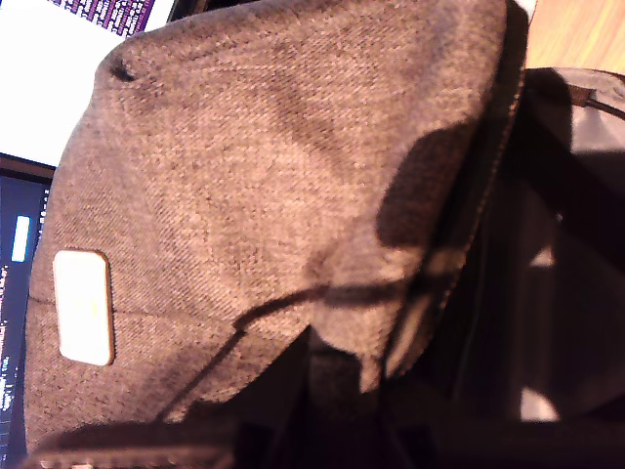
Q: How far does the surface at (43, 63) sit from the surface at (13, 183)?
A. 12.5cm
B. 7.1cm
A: A
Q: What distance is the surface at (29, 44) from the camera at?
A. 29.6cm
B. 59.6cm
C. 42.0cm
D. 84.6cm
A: C
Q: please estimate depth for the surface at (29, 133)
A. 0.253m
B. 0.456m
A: B
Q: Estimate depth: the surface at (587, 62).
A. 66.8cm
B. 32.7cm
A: B
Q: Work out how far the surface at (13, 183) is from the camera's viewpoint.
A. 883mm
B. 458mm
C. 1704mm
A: B
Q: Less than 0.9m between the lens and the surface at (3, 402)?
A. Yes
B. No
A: A
